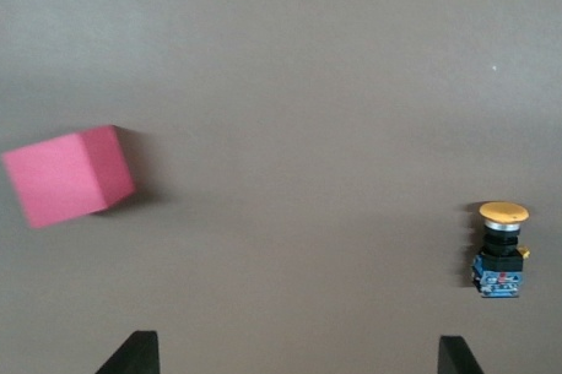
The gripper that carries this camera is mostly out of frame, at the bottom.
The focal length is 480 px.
the pink cube side-to-side offset from the gripper axis ... left 174 mm
Cam-frame TCP up/down to face the pink cube ... up
tool tip to the pink cube along axis ... 181 mm
